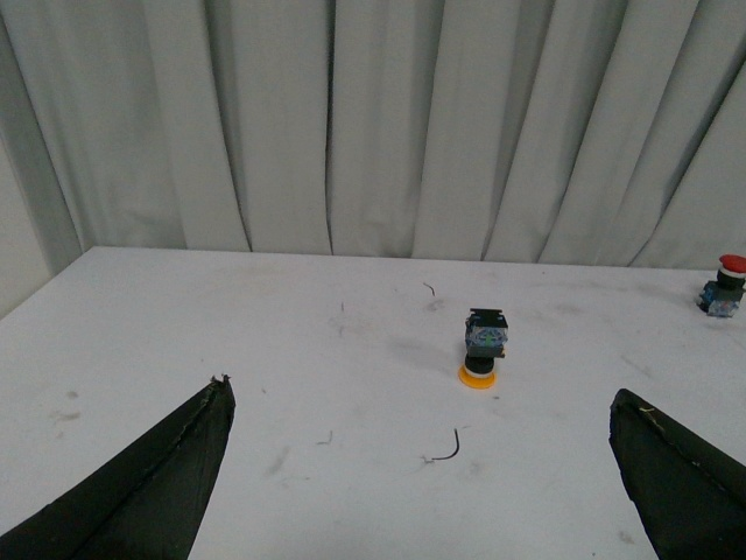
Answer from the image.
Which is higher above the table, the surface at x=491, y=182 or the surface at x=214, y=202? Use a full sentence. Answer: Of the surface at x=491, y=182 and the surface at x=214, y=202, the surface at x=491, y=182 is higher.
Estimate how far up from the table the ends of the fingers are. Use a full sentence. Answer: The fingertips are 259 millimetres off the table.
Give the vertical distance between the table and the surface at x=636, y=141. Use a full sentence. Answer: The surface at x=636, y=141 is 199 millimetres above the table.
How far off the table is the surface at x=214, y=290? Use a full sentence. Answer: Measured up from the table, the surface at x=214, y=290 is at 0 millimetres.
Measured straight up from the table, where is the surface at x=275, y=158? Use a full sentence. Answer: Relative to the table, the height of the surface at x=275, y=158 is 153 millimetres.
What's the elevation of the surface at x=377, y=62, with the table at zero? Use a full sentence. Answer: Relative to the table, the height of the surface at x=377, y=62 is 274 millimetres.
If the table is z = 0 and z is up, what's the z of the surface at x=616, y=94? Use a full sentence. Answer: The surface at x=616, y=94 is 252 millimetres above the table.
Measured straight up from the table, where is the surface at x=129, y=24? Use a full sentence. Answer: Measured up from the table, the surface at x=129, y=24 is at 304 millimetres.
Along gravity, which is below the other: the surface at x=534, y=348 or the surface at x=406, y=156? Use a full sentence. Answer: The one that's lower is the surface at x=534, y=348.
